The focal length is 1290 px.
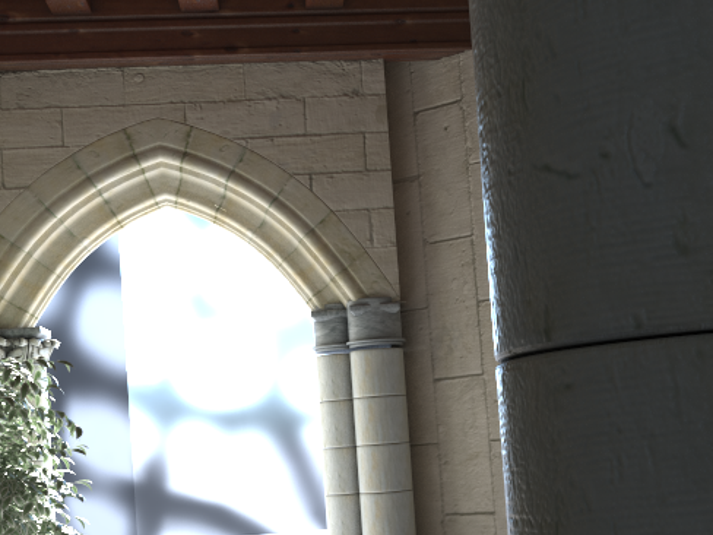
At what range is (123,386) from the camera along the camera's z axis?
806 centimetres

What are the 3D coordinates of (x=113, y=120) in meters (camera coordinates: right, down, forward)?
(-1.15, -0.69, 6.39)

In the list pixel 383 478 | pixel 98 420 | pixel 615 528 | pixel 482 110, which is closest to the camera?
pixel 615 528

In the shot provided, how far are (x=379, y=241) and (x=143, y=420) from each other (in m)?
2.44

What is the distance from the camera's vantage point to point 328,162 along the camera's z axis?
6.41 meters

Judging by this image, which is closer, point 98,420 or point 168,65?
point 168,65

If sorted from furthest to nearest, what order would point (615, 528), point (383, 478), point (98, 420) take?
1. point (98, 420)
2. point (383, 478)
3. point (615, 528)

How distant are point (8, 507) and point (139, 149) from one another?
2.08 metres

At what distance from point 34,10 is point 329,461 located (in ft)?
8.27

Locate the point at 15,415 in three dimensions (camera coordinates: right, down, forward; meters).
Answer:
(-1.35, 0.59, 5.24)

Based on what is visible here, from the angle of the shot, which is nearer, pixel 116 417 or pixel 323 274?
pixel 323 274

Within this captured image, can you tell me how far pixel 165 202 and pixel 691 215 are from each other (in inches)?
238

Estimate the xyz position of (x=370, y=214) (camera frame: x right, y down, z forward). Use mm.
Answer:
(71, -256, 6381)

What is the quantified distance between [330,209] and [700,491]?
580cm

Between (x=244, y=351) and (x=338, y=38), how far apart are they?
2465 millimetres

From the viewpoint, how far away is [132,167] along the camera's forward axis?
636 cm

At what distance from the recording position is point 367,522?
6.18 meters

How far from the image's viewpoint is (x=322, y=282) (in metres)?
6.47

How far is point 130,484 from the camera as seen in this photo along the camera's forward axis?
797cm

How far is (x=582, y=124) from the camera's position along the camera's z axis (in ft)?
2.14

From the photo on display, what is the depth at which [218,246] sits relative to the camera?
8.21 metres

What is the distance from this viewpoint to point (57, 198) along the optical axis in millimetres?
6339

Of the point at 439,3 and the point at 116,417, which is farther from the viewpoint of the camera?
the point at 116,417
